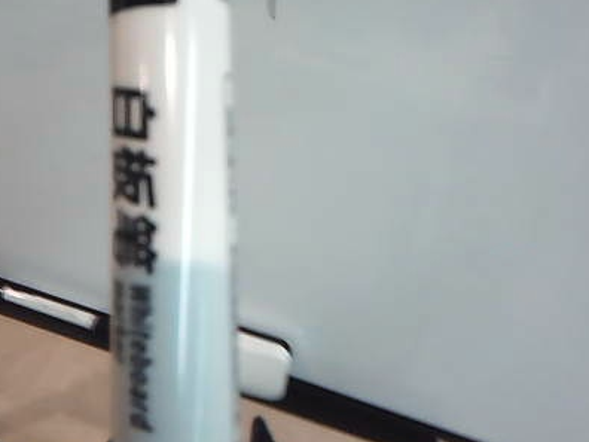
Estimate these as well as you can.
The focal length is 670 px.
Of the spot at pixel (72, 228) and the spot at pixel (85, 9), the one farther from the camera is the spot at pixel (72, 228).
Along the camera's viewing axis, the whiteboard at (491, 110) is 445 millimeters out.
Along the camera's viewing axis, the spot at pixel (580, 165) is 451 millimeters out.
